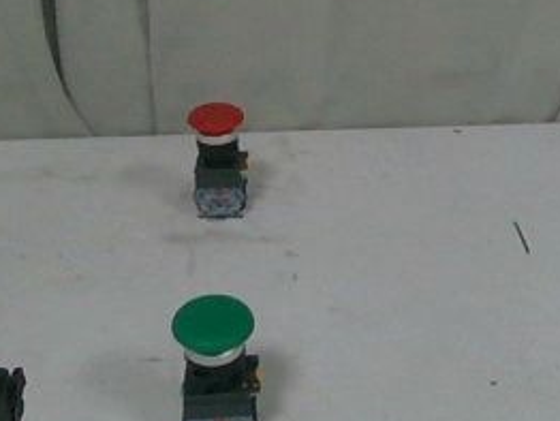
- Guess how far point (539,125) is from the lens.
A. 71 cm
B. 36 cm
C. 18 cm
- A
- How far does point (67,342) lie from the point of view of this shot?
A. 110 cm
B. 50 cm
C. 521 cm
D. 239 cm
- B
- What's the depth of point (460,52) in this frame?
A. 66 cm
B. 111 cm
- A
